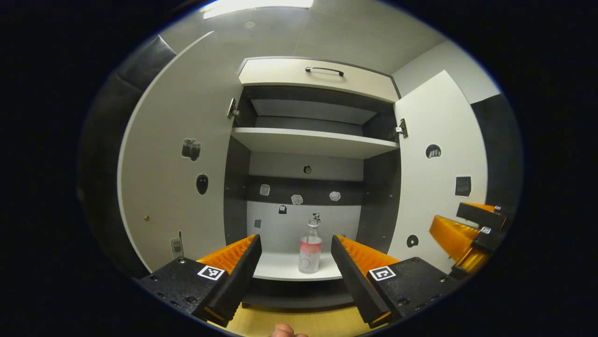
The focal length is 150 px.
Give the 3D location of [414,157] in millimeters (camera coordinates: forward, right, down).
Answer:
(298, 294, -41)

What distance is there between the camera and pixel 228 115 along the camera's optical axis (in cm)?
31.5

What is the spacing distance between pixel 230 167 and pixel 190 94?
25.8 cm

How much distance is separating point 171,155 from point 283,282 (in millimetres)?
625

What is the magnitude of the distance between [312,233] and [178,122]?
0.415m

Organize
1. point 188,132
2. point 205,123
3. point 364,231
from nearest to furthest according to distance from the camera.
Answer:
point 188,132 → point 205,123 → point 364,231

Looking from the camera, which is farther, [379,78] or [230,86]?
[379,78]

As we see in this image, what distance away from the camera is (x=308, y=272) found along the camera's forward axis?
0.343m

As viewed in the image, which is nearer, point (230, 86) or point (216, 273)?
point (216, 273)

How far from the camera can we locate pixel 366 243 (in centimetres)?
47.1

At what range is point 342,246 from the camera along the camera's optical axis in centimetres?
11.9

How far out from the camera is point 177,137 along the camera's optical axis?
0.503 feet

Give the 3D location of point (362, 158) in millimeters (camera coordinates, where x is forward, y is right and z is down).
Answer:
(589, 267, -60)

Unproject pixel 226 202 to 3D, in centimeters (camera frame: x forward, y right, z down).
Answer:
(35.5, -19.2, 9.4)

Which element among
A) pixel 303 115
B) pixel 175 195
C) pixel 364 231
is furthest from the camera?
pixel 303 115

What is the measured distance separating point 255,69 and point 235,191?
46.0cm

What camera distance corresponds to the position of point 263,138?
411 millimetres

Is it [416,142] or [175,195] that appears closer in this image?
[175,195]

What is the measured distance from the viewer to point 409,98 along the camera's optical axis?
11.49 inches

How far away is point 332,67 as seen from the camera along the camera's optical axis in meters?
0.376

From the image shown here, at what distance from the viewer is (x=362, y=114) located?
513 millimetres

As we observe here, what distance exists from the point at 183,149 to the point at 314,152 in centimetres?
43.9

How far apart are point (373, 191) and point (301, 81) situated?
1.598 ft
